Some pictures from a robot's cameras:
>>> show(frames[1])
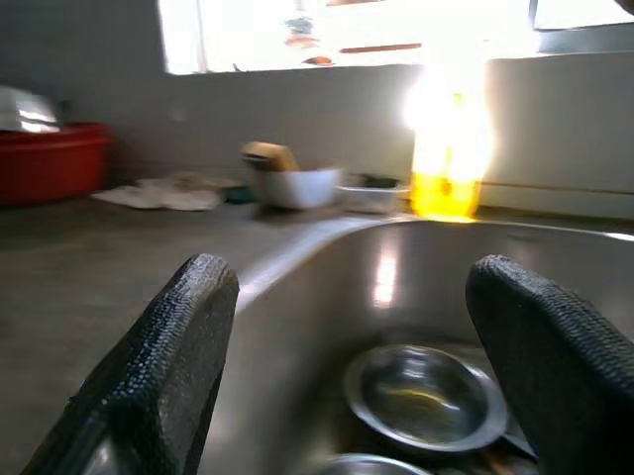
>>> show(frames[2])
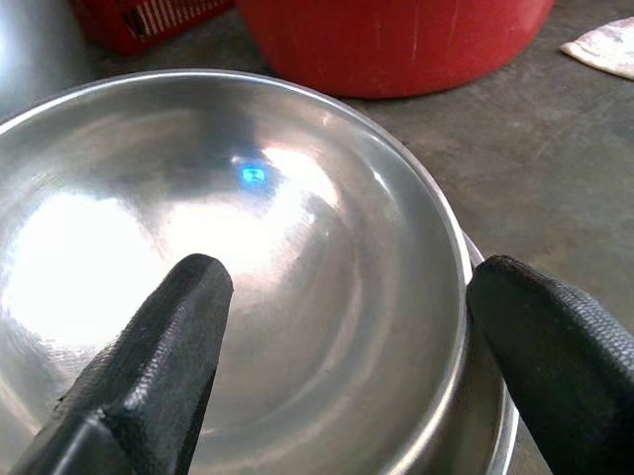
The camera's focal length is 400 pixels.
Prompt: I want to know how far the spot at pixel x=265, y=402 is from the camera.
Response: About 13.4 cm from the camera.

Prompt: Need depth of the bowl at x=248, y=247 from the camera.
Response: 17.1 cm from the camera.

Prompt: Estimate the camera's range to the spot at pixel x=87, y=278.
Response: Looks like 14.9 cm.

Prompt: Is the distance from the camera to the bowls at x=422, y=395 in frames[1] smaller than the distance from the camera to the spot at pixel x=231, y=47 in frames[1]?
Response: Yes.

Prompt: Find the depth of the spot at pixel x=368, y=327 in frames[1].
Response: That's 50.3 cm.

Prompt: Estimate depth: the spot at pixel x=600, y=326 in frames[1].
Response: About 6.6 cm.

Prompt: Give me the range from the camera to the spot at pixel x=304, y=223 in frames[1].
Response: Close to 49.5 cm.

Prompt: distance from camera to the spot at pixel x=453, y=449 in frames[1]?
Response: Roughly 38.1 cm.

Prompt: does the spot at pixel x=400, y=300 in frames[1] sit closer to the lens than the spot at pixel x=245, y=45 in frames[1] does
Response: Yes.

